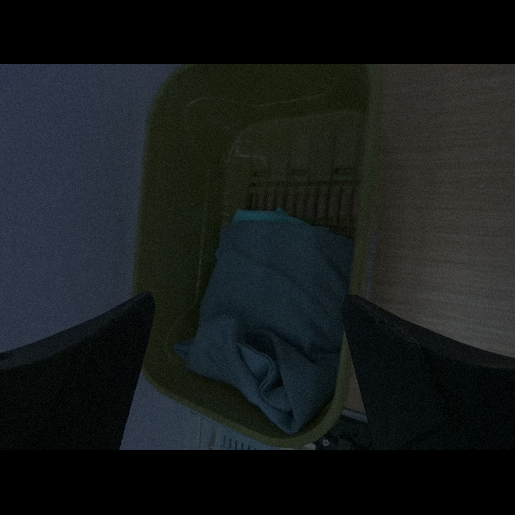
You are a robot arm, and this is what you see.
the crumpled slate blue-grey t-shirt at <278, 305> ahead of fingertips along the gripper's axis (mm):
117
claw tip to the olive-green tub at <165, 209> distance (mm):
288
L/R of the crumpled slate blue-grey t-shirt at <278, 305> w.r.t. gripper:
right
